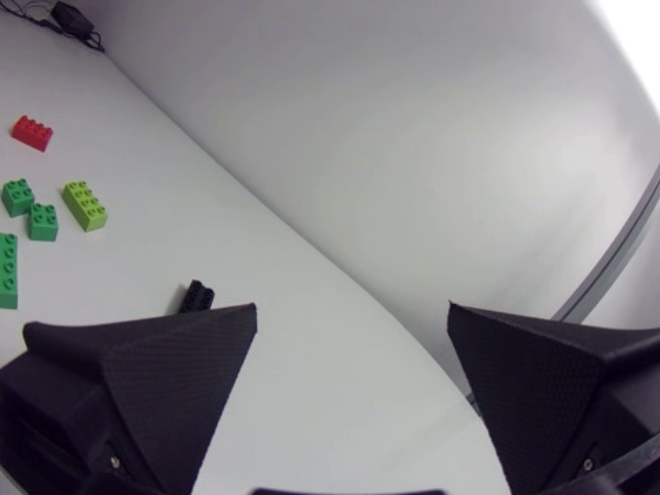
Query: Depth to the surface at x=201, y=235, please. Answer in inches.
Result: About 17.9 inches.
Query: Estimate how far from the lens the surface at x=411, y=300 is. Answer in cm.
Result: About 84.0 centimetres.
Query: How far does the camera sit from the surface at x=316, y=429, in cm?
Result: About 30.3 centimetres.
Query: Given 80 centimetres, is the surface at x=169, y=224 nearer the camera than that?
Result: Yes.
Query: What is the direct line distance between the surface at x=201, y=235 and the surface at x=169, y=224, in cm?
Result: About 5.8 centimetres.
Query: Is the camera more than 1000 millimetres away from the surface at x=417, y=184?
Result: No.
